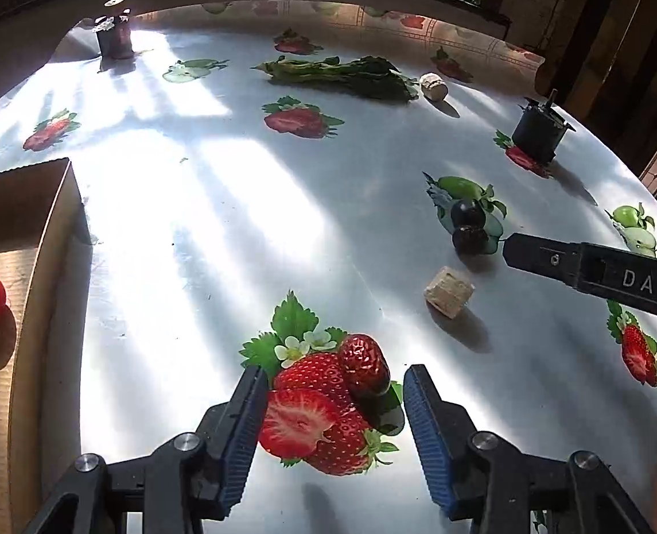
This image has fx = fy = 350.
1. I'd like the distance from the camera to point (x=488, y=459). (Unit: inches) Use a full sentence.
Point (x=488, y=459) sits 2.5 inches from the camera.
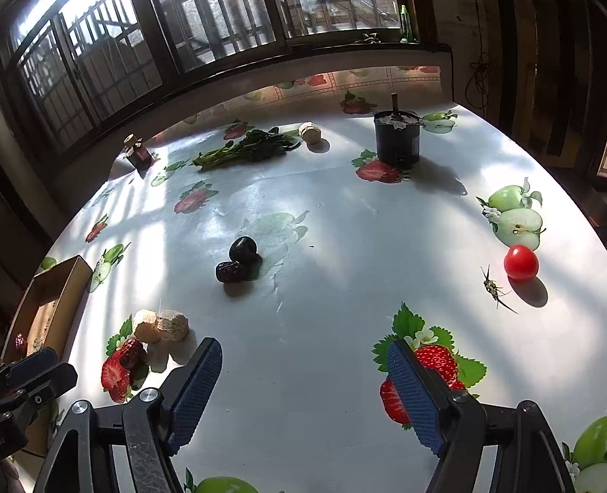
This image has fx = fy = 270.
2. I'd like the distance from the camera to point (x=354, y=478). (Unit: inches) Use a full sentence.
Point (x=354, y=478) sits 4.1 inches from the camera.
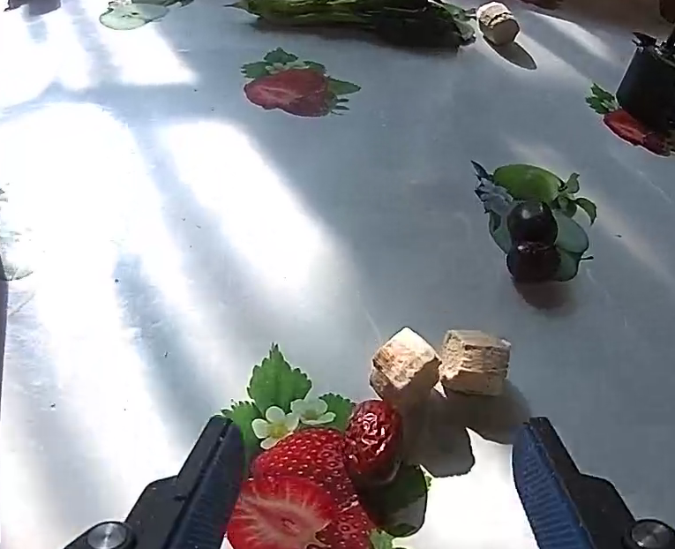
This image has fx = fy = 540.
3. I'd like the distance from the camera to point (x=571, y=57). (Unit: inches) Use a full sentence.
Point (x=571, y=57) sits 17.1 inches from the camera.
